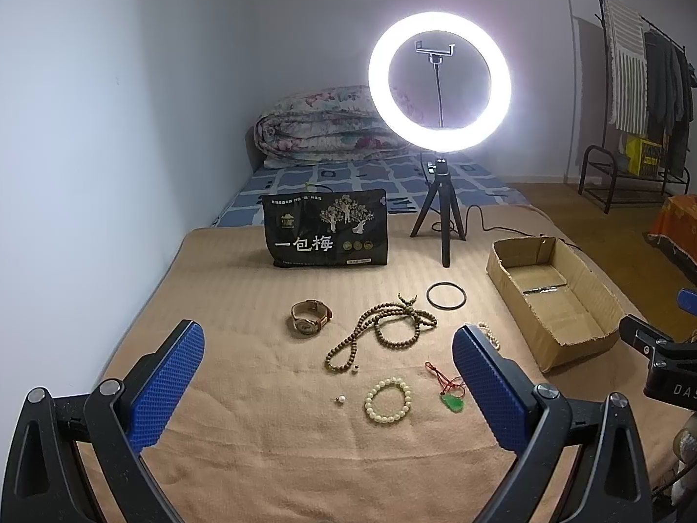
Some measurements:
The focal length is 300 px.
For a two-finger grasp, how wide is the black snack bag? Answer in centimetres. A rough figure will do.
roughly 14 centimeters
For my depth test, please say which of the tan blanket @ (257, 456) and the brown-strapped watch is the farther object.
the brown-strapped watch
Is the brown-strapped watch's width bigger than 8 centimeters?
no
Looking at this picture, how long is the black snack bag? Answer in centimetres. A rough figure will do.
roughly 23 centimeters
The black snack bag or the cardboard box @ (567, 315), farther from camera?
the black snack bag
